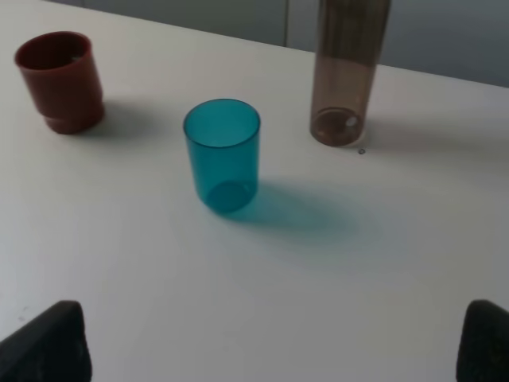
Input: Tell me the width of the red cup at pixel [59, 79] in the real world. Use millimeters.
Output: Roughly 74 mm
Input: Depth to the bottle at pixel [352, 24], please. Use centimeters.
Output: Roughly 42 cm
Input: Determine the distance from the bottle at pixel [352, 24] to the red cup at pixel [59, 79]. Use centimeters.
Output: Roughly 30 cm
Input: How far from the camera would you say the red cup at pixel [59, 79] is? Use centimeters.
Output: Roughly 50 cm
